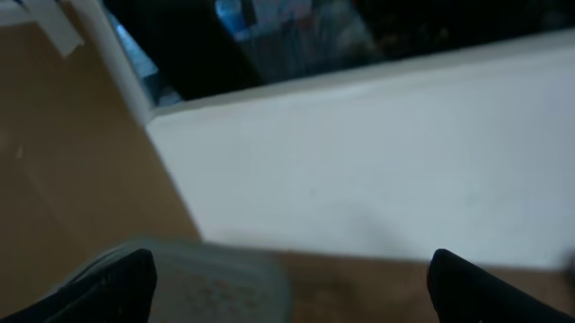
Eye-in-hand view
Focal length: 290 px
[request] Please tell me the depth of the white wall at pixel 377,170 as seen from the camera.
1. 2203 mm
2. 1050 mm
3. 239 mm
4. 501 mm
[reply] 4
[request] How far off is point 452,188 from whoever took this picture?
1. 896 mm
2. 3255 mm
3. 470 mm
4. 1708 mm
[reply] 3
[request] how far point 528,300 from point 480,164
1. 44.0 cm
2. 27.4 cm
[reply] 1
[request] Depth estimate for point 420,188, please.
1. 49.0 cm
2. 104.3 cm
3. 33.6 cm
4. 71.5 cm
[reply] 1
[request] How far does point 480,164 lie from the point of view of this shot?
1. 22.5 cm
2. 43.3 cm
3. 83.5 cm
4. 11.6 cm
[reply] 2
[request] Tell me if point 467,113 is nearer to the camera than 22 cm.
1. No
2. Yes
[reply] 1
